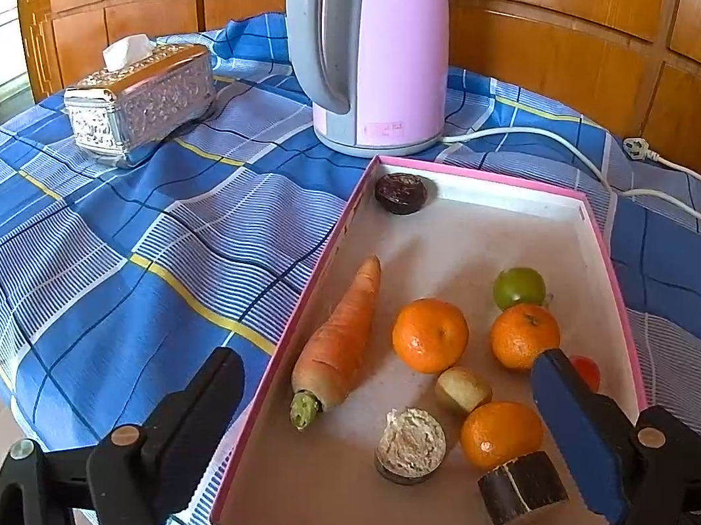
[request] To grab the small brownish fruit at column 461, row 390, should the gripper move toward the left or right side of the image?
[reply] right
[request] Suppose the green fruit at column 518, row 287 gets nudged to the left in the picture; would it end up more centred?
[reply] yes
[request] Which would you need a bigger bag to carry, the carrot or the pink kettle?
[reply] the pink kettle
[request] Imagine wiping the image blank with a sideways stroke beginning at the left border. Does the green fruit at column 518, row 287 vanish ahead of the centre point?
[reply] no
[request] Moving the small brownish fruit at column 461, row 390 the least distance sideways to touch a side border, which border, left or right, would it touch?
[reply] right
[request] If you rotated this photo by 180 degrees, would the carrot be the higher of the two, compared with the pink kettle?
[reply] yes
